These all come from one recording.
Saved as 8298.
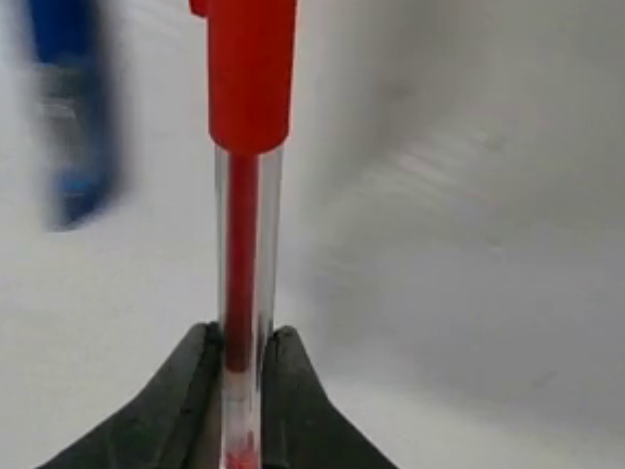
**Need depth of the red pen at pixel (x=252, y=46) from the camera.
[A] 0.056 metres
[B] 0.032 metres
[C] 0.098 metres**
[C]

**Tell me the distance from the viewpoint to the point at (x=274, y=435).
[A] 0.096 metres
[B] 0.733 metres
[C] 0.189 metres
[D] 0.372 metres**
[A]

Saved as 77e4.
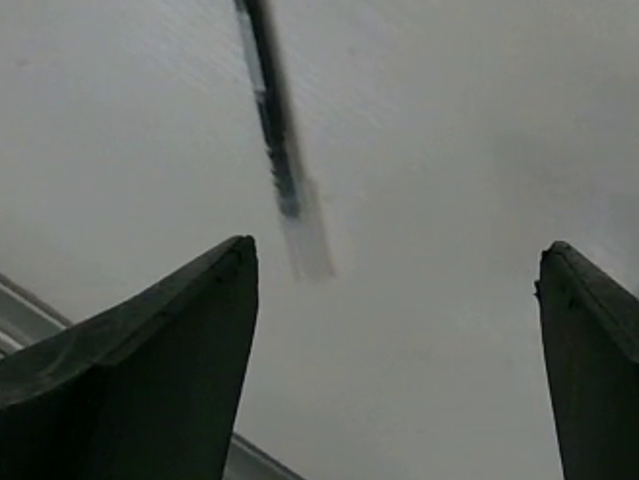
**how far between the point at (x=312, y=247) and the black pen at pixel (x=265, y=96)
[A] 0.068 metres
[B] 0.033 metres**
[A]

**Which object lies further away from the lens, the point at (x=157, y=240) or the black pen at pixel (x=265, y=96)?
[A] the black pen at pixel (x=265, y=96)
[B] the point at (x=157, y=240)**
[B]

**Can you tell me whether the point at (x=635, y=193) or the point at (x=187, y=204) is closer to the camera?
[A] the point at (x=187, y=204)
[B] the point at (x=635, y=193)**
[B]

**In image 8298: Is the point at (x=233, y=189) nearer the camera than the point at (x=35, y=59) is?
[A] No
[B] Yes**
[B]

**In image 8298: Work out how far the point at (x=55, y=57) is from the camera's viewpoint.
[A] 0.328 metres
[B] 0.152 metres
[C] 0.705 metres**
[B]

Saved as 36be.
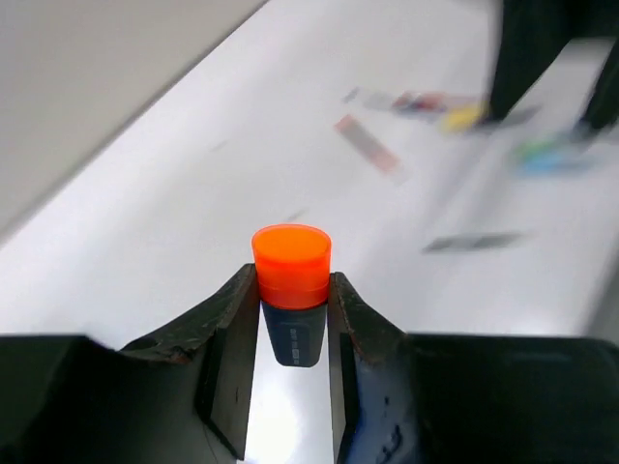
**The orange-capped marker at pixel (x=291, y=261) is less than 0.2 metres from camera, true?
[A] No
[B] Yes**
[B]

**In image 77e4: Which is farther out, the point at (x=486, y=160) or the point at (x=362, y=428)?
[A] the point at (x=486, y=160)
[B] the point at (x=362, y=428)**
[B]

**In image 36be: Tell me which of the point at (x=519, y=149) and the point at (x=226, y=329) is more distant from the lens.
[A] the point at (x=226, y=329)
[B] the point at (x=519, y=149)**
[B]

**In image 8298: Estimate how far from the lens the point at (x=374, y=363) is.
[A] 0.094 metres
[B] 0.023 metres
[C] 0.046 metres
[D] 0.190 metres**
[D]

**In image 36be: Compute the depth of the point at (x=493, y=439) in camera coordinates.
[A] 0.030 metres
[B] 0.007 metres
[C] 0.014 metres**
[A]

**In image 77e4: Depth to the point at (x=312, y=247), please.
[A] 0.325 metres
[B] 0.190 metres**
[A]

